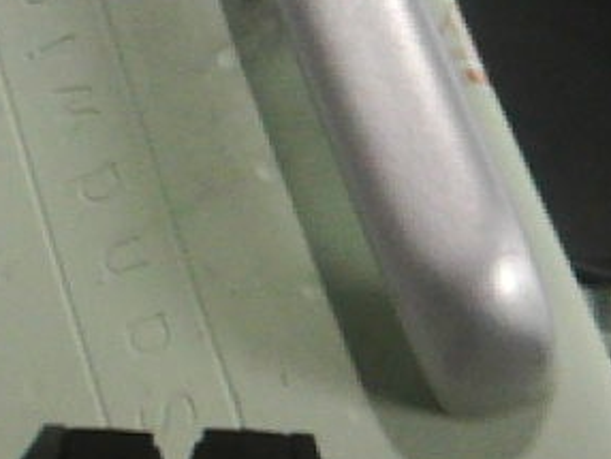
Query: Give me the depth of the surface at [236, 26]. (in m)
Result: 0.213m
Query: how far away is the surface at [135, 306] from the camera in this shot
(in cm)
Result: 20.7cm
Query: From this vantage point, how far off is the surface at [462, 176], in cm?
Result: 16.6cm
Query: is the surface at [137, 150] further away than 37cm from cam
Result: no
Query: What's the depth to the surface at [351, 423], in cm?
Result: 19.2cm
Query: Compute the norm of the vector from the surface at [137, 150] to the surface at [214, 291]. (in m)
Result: 0.035m
